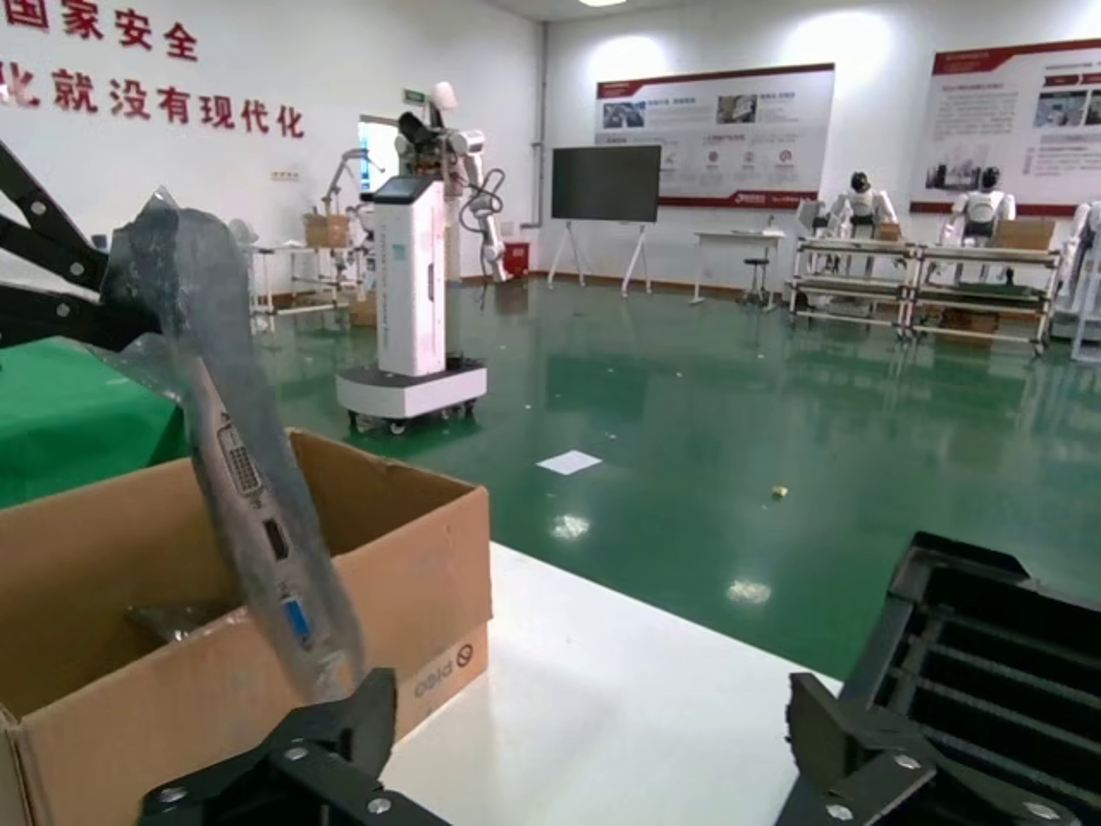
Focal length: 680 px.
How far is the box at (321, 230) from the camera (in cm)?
572.5
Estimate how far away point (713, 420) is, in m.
3.613
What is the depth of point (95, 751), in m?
0.302
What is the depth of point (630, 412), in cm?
371.5
